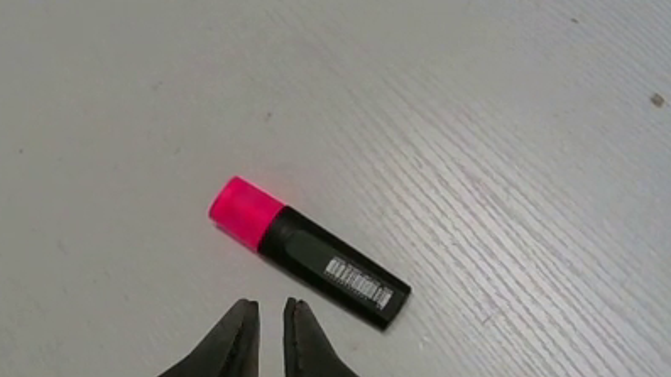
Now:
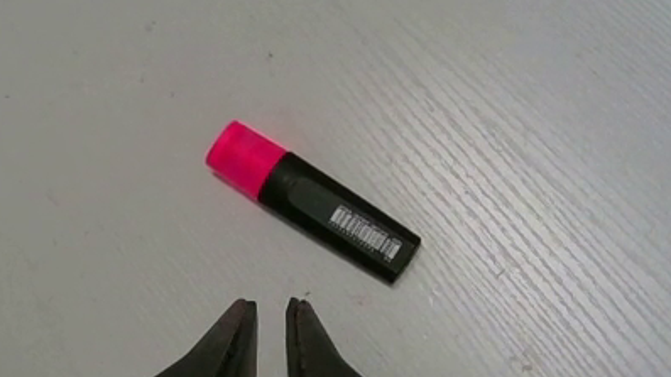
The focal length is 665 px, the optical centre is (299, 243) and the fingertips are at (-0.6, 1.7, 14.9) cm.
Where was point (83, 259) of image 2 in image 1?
[91, 307]
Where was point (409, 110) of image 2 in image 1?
[399, 167]
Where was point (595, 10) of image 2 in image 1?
[570, 74]
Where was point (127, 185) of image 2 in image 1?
[134, 236]
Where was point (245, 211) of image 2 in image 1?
[245, 261]
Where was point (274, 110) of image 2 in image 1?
[273, 166]
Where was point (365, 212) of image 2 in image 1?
[359, 262]
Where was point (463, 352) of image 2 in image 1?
out of view
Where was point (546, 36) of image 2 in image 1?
[525, 97]
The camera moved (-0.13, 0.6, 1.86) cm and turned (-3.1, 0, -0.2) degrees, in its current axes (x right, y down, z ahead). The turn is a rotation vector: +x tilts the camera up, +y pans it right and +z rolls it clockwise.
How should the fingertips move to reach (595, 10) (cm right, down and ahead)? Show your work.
Match in image 1: (570, 74)
Lens distortion: small
Without the rotation = (570, 74) rotated by (3.1, 0, 0.2) degrees = (575, 36)
Shift in y = 36 - 10 = 26 px
Pixels from centre = 36 - 243 = -207 px
Depth = (focal length * move down - pixels from centre * move ahead) / shift = (665 * 0.6 - (-207) * 1.86) / 26 = (399 - (-385.02)) / 26 = 784.02 / 26 = 30.2 cm
Right of the camera ≈ 13.6 cm
Down from the camera ≈ -10.7 cm
From the fingertips = (right, down, depth) - fingertips = (13.6, -10.7, 30.2) - (-0.6, 1.7, 14.9) = (14.2, -12.4, 15.3) cm
Is that point where the fingertips would close? no
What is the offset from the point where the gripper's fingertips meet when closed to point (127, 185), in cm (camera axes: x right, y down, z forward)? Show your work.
Match in image 1: (134, 236)
Lens distortion: small
Without the rotation = (134, 236) rotated by (3.1, 0, 0.2) degrees = (134, 199)
Shift in y = 199 - 185 = 14 px
Pixels from centre = 199 - 243 = -44 px
Depth = (focal length * move down - pixels from centre * move ahead) / shift = (665 * 0.6 - (-44) * 1.86) / 14 = (399 - (-81.84)) / 14 = 480.84 / 14 = 34.3 cm
Right of the camera = (x - centre x) * depth / focal length = (127 - 299) * 34.3 / 665 = -8.9 cm
Down from the camera = (y - centre y) * depth / focal length = (185 - 243) * 34.3 / 665 = -3.0 cm
From the fingertips = (right, down, depth) - fingertips = (-8.9, -3.0, 34.3) - (-0.6, 1.7, 14.9) = (-8.3, -4.7, 19.4) cm
Is that point where the fingertips would close? no
